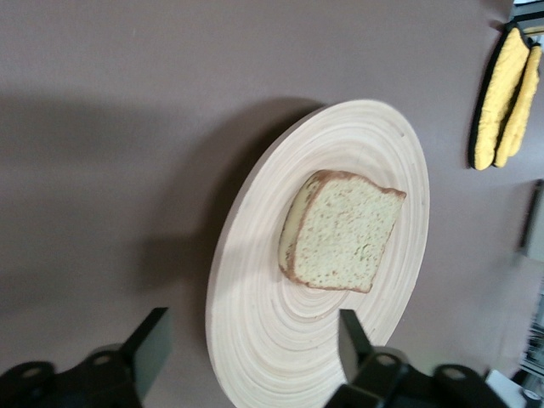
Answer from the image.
Camera-wise, the point at (63,48) or the toast near (341,234), which is closer? -> Out of the point at (63,48) and the toast near (341,234), closest to the camera is the point at (63,48).
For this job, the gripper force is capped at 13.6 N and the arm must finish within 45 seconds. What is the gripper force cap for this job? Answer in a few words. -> 13.6 N
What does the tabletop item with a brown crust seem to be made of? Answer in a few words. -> Baked dough
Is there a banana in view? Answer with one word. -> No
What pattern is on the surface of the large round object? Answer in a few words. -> Fine concentric rings
